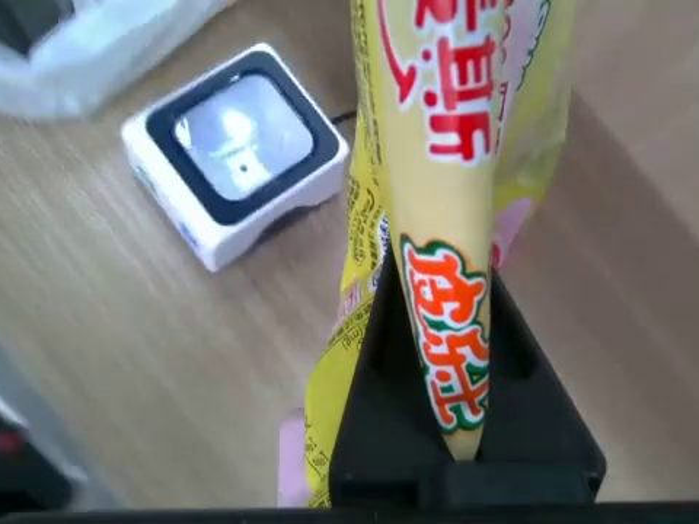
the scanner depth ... 28.7 cm.
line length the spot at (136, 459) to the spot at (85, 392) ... 5.0 cm.
